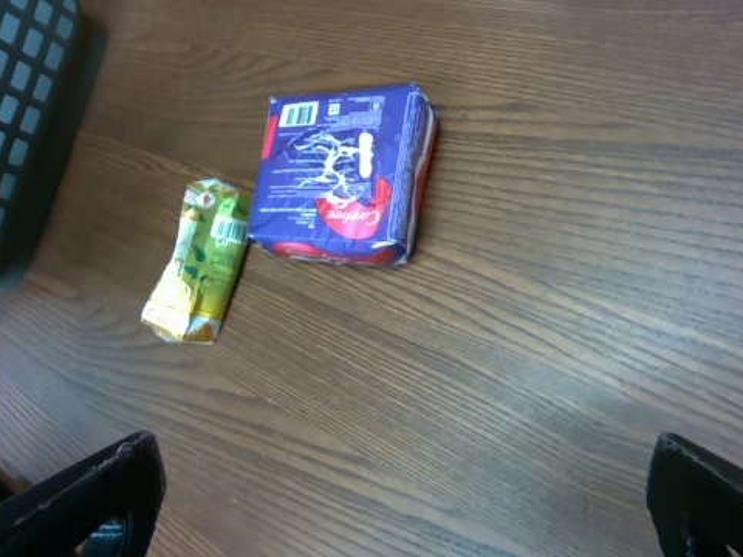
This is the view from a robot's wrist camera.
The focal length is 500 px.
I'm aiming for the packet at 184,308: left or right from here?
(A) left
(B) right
A
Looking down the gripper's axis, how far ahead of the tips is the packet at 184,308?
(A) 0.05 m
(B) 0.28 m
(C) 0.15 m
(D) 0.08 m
B
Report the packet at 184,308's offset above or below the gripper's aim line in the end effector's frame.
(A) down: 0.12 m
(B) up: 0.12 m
A
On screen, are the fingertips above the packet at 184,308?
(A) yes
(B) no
B
